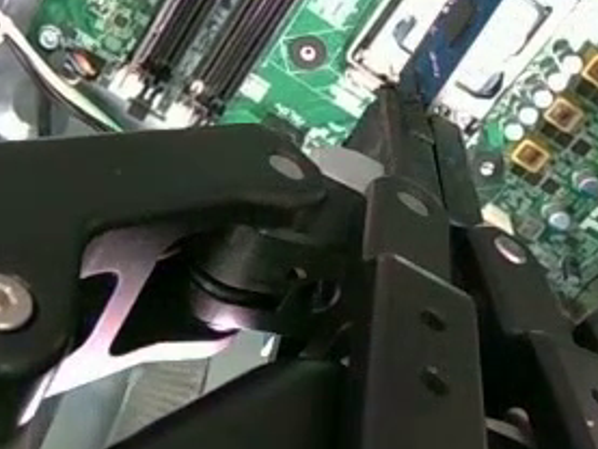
From where the picture was taken, the spot at pixel (x=121, y=221) is about 9.1cm away.
From where the picture was taken, the spot at pixel (x=299, y=439) is about 8.0cm away.
From where the picture was taken, the spot at pixel (x=327, y=87) is about 28.7cm away.
From where the picture was taken, the spot at pixel (x=435, y=311) is about 9.4cm away.
From where the picture was taken, the spot at pixel (x=536, y=419) is about 9.5cm away.
From where the picture was taken, the spot at pixel (x=214, y=7) is about 27.0cm away.
The distance between the lens and the spot at pixel (x=303, y=78) is 28.6cm.
The estimated distance from the spot at pixel (x=303, y=78) to the spot at pixel (x=435, y=311) is 20.1cm.
